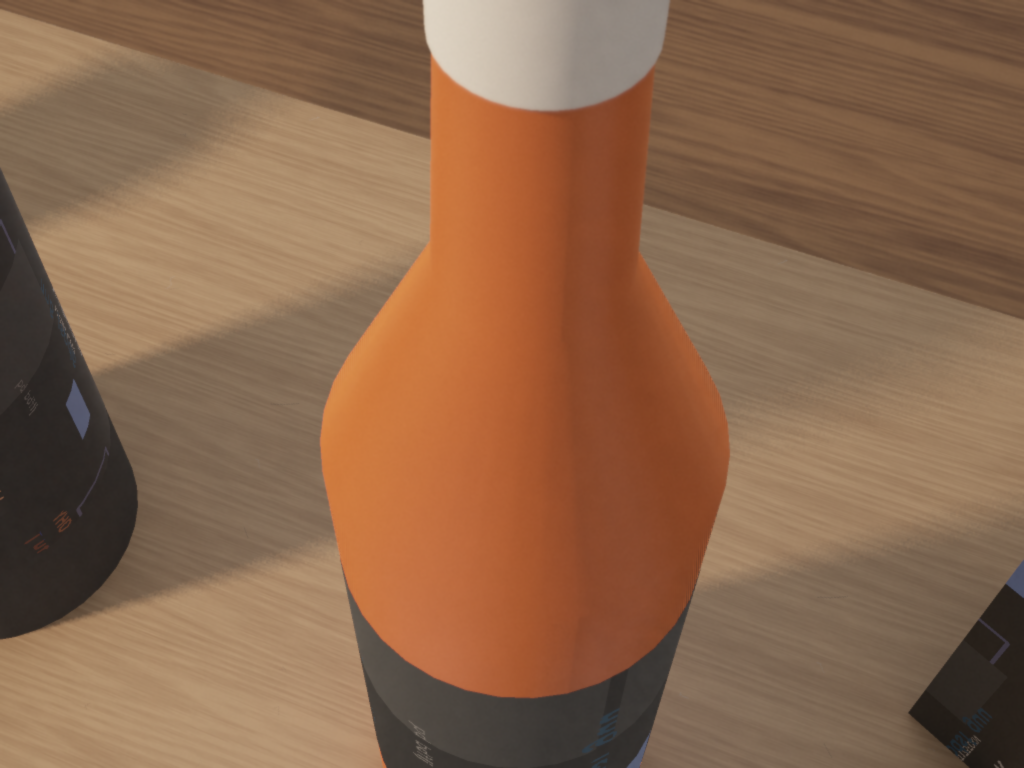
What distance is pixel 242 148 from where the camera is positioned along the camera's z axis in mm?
539

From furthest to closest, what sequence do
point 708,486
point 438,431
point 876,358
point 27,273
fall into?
1. point 876,358
2. point 27,273
3. point 708,486
4. point 438,431

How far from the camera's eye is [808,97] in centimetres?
174.7

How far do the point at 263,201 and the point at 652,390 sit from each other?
339 mm

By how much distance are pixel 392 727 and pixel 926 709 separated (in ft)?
0.58

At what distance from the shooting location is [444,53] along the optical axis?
0.528ft

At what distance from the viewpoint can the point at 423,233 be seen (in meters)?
0.52

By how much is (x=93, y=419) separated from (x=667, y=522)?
0.744 ft

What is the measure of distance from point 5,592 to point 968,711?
0.28m

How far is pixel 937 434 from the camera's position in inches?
18.51

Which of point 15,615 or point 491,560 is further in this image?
point 15,615

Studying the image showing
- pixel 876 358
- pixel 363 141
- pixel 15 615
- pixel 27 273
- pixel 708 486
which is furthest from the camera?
pixel 363 141

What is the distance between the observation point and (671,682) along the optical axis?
0.42 m

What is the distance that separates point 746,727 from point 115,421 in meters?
0.24

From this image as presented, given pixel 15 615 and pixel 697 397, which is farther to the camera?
pixel 15 615

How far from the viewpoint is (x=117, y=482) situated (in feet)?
1.39

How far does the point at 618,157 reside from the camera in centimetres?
17.3

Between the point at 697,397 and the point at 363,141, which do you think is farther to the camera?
the point at 363,141

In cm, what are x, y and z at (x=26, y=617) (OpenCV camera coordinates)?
(-15.0, 7.2, 41.6)

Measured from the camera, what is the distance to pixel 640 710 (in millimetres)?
297

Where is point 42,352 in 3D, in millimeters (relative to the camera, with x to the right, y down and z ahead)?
(-124, -8, 354)

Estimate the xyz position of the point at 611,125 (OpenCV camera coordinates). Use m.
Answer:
(0.012, -0.032, 0.167)

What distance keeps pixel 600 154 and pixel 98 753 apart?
304mm
